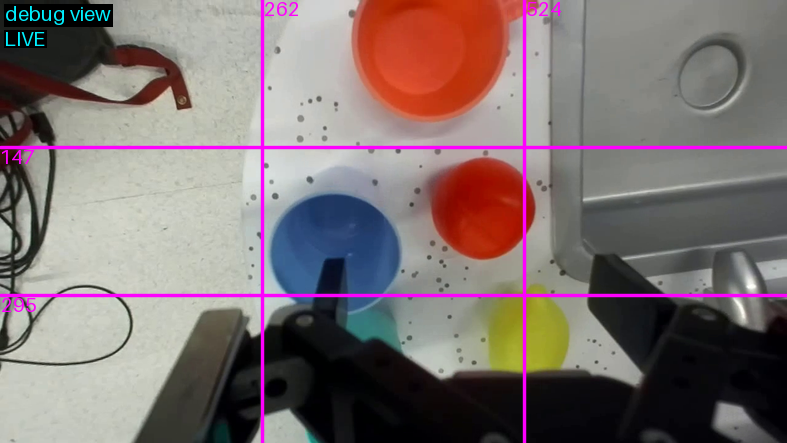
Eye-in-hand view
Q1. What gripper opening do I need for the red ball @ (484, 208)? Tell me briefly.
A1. 4.5 cm, roughly.

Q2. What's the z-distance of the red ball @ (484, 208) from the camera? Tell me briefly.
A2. 19.3 cm, roughly.

